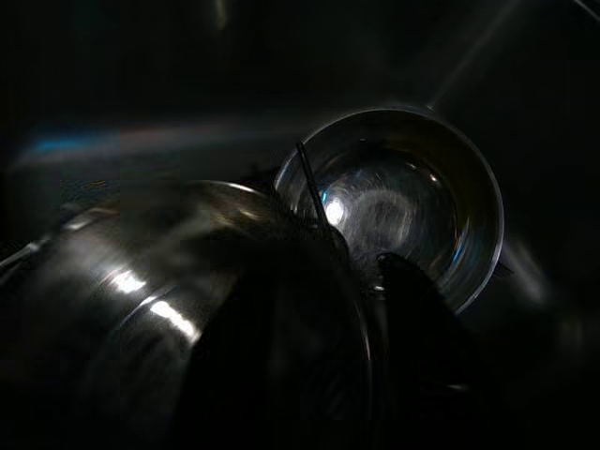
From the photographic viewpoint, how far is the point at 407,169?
28.5 cm

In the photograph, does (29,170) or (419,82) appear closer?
(29,170)

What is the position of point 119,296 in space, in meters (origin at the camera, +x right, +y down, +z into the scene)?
(-0.070, 0.028, 0.145)

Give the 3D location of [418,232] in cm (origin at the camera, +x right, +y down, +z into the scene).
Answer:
(8.4, 0.7, 27.8)

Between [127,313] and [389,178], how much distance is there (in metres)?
0.204

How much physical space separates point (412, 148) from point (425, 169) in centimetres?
1.8

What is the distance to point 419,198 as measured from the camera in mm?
281

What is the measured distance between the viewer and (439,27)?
0.338 m

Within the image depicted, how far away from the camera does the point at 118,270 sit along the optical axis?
0.146m

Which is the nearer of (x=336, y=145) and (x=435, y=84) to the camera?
(x=336, y=145)

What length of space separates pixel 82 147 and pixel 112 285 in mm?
176

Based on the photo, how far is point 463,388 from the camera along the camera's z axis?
2.46 inches

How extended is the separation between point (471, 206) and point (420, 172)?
0.043m

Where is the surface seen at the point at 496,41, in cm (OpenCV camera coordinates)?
(17.4, -16.3, 34.1)

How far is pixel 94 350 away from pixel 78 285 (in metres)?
0.025

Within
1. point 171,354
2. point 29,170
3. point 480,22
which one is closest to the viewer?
point 171,354

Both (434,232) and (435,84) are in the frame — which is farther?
(435,84)

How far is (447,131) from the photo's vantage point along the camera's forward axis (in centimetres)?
26.8

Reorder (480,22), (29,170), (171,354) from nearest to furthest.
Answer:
(171,354), (29,170), (480,22)

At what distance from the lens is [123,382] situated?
5.49 inches

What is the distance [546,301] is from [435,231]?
6.13 inches

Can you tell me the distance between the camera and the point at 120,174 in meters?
0.278

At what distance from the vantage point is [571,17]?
0.300 meters
